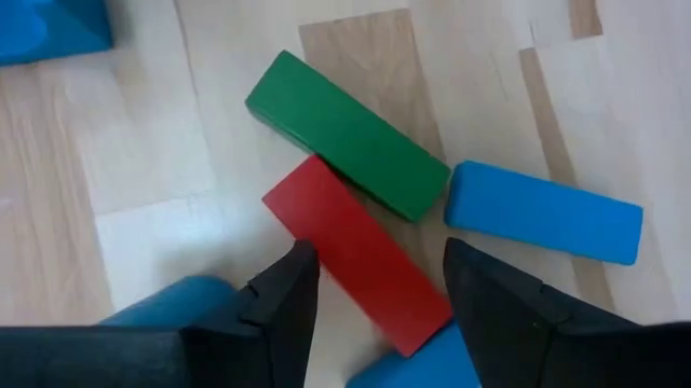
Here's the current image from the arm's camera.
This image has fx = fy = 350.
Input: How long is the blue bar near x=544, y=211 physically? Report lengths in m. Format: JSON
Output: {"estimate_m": 0.08}
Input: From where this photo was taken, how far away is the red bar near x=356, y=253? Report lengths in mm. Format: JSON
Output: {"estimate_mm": 119}
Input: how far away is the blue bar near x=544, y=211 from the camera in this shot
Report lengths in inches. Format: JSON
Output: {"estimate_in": 5}
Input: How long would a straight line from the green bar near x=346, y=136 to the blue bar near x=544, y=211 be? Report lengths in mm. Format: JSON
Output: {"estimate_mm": 79}
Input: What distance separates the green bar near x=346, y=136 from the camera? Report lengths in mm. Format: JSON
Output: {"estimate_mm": 122}
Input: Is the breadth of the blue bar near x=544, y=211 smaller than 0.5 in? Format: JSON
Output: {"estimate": false}
